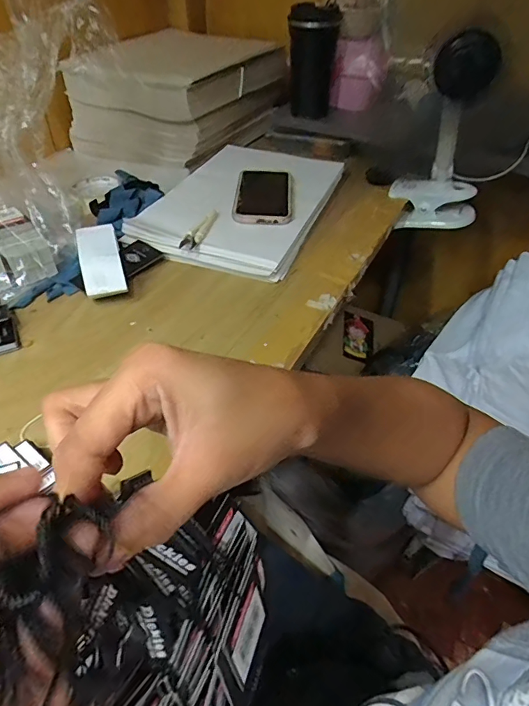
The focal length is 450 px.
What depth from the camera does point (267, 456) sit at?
0.555ft

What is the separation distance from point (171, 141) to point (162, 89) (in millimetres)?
75

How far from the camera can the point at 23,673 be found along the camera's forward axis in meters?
0.10

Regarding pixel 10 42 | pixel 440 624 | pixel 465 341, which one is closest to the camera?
pixel 10 42

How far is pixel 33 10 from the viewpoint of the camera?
0.51 m

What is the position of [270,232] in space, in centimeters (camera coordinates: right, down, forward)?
(0.7, -15.7, 58.6)

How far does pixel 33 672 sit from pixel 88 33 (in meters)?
0.62

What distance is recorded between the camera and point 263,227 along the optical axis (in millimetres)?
590

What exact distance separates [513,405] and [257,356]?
45.2 cm

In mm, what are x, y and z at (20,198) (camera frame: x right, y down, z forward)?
(-282, -178, 516)

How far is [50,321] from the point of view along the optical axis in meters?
0.49

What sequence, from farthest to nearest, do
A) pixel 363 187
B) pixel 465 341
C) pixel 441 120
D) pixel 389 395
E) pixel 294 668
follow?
1. pixel 465 341
2. pixel 363 187
3. pixel 441 120
4. pixel 294 668
5. pixel 389 395

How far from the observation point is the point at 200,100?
70.4 centimetres

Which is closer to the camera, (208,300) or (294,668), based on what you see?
(294,668)

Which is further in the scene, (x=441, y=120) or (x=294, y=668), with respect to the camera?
(x=441, y=120)

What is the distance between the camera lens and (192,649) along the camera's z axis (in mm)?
187

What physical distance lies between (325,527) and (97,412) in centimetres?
80.3

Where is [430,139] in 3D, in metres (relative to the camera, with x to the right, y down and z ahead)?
(0.258, -0.333, 0.705)

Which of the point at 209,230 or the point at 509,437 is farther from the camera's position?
the point at 209,230

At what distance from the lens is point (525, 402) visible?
0.70 metres

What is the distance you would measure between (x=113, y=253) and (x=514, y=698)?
1.601 feet

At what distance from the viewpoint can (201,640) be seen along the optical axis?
19.0cm

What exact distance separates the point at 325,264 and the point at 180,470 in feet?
1.55
